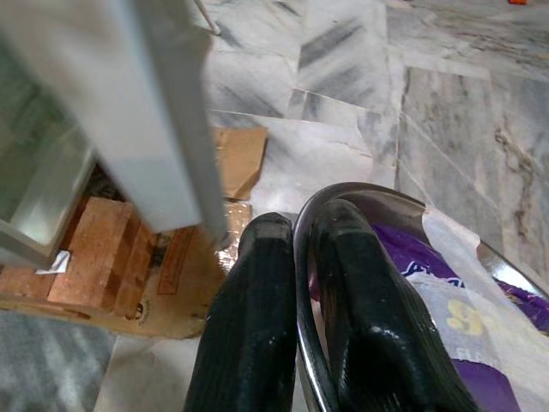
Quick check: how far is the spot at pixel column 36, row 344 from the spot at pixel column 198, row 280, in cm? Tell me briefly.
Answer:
34.7 centimetres or so.
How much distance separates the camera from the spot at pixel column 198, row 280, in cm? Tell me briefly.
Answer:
About 78.4 centimetres.
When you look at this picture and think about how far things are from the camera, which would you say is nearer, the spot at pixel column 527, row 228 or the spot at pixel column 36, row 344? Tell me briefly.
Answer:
Should be the spot at pixel column 36, row 344.
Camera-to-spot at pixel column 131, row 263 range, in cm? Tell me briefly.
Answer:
Depth: 67.8 centimetres.
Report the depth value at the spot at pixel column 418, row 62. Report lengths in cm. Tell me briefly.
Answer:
Around 118.8 centimetres.
